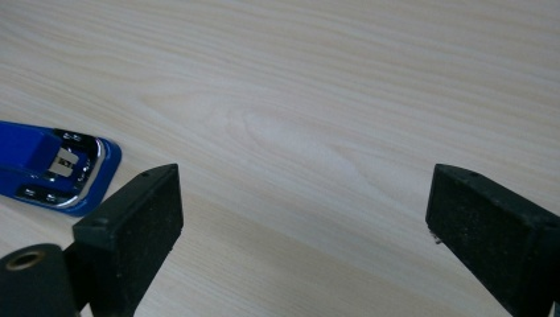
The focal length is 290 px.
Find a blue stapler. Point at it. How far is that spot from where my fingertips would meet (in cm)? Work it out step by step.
Where the fingertips would meet: pixel (302, 175), depth ~ 11.2 cm
Blue stapler: pixel (58, 163), depth ~ 17.6 cm
Forward = object depth - fingertip depth = 17.6 - 11.2 = 6.4 cm
Right of the fingertips ~ -14.6 cm
Down from the fingertips ~ -0.4 cm
Total distance = sqrt(forward**2 + right**2 + down**2) = sqrt(6.4**2 + (-14.6)**2 + (-0.4)**2) = 15.9 cm
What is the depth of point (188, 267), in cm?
18.1
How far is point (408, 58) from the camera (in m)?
0.226
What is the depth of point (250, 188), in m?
0.197
